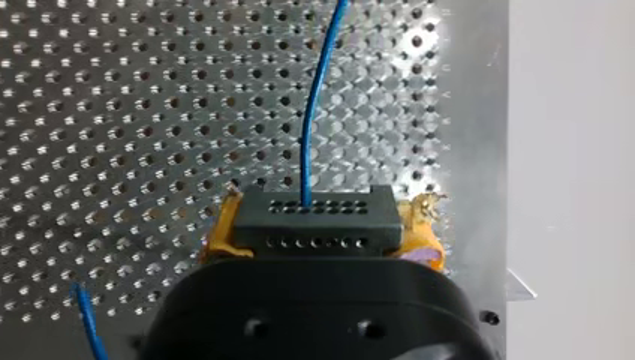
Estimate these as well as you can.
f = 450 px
Depth reading at point (563, 113)? Roughly is fine.

37 centimeters

what depth is point (147, 302) at
Roughly is fine.

33 centimeters

depth of point (160, 240)
Roughly is fine.

33 centimeters

does point (592, 38) sit closer to the lens than point (120, 53) does
True or false?

False

depth from camera for point (628, 276)
Roughly is fine.

39 centimeters

Give an estimate of the distance between point (147, 302) and point (120, 53). Roughly is fine.

18 centimeters

How much distance separates the camera from point (629, 137)? Roughly is fine.

38 centimeters

